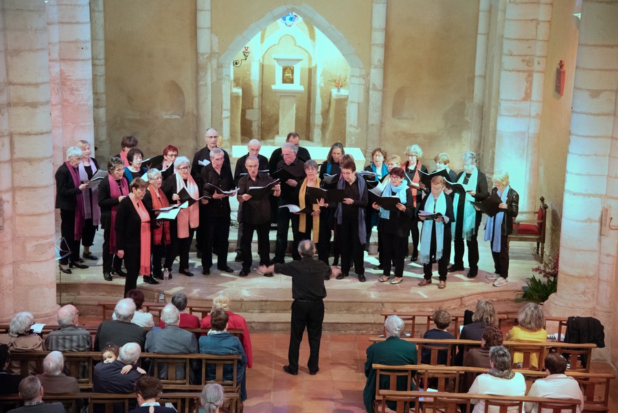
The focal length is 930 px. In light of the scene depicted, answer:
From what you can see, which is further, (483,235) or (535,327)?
(483,235)

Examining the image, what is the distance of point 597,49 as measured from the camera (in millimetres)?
9547

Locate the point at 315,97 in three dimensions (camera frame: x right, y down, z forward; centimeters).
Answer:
(14, -230, 1984)

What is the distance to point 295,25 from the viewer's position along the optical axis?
64.4 feet

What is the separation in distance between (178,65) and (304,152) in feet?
14.1

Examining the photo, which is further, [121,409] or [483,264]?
[483,264]

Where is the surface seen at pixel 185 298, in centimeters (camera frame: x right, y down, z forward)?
(-112, 83, 843)

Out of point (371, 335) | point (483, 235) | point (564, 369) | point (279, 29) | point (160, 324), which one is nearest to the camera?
point (564, 369)

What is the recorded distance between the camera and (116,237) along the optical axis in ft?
34.0

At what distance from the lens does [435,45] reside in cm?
1538

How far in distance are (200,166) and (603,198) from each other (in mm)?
4782

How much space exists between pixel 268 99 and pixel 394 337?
1276 centimetres

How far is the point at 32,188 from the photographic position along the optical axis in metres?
9.49

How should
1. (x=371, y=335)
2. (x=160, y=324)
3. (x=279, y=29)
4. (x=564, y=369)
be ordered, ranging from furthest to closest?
(x=279, y=29) → (x=371, y=335) → (x=160, y=324) → (x=564, y=369)

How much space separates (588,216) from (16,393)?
5971 mm

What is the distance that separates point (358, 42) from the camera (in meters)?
15.5

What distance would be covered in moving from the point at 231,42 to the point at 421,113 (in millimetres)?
3383

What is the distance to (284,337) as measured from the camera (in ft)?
34.0

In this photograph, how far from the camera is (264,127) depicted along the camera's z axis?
20.3 metres

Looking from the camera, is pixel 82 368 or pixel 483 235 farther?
pixel 483 235

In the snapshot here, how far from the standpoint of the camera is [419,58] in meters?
15.4

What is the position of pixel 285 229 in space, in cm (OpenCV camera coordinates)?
(-29, 28, 1159)

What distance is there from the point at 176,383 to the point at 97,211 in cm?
397
